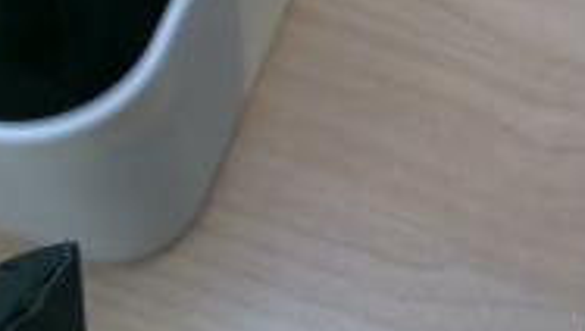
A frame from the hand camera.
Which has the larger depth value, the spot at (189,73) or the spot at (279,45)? The spot at (279,45), it's more distant.
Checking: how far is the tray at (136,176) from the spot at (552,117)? Around 13 cm, point to point.
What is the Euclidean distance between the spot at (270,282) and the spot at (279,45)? Around 9 cm.
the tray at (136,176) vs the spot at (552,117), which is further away The more distant is the spot at (552,117).
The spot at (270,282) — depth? 19 cm.
